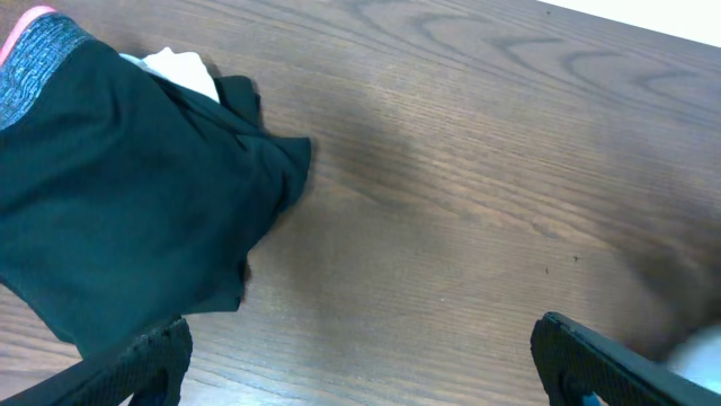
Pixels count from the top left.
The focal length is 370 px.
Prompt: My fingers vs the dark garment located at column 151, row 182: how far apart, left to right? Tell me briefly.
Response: Maybe 141 mm left.

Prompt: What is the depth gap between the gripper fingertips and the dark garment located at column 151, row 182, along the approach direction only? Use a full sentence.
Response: The dark garment located at column 151, row 182 is 153 mm ahead.

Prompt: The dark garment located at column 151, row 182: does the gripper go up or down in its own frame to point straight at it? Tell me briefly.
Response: Move down.

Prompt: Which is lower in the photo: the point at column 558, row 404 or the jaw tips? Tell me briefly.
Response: In the photo, the point at column 558, row 404 appears lower than the jaw tips.

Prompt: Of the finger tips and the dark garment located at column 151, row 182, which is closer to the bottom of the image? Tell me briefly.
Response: The finger tips are closer to the bottom edge than the dark garment located at column 151, row 182.

